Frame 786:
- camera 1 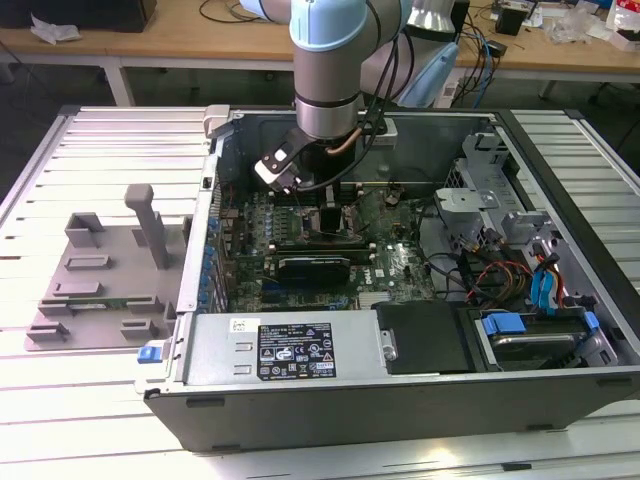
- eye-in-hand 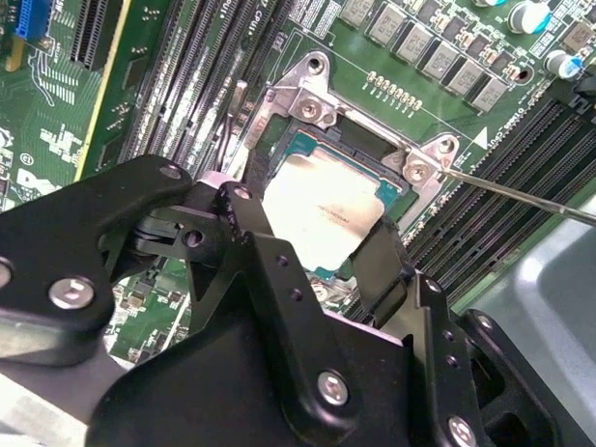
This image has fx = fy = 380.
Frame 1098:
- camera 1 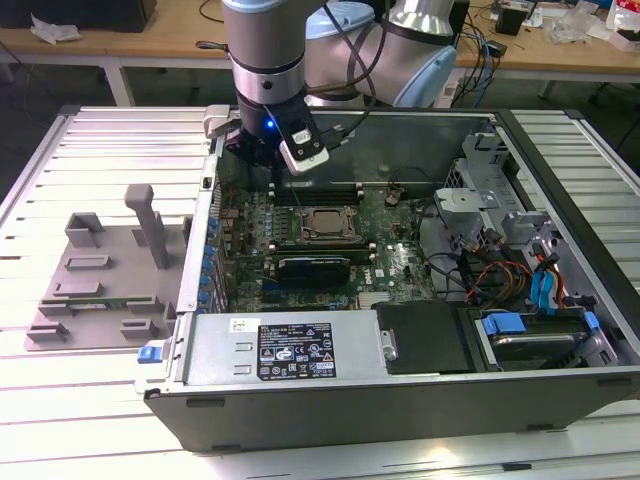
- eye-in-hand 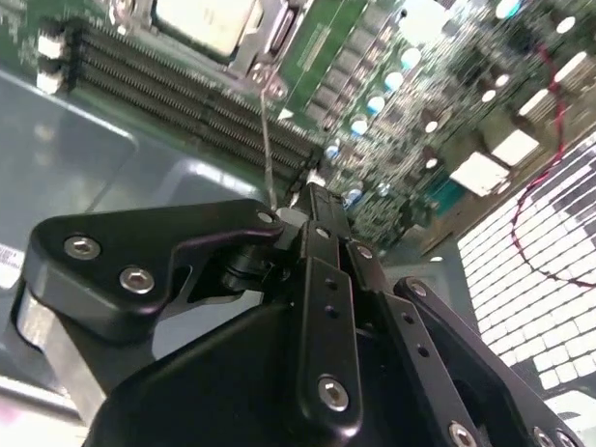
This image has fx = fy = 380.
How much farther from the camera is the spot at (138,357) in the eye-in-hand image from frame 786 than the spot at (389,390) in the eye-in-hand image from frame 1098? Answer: 139 mm.
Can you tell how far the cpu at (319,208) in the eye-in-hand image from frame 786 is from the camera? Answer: 151 mm.
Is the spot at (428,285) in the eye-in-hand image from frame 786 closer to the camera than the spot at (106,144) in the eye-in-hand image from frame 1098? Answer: Yep.
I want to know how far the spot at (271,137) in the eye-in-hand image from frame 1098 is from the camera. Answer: 219 mm.
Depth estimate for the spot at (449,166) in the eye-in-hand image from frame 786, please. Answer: 148 mm.
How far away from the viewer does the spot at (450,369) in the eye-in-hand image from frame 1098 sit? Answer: 101 mm.
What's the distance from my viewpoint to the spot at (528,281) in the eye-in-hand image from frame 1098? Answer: 155 mm.
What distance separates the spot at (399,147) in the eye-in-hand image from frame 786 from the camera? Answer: 140 mm.
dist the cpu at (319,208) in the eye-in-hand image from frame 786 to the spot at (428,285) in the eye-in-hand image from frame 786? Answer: 53 mm.
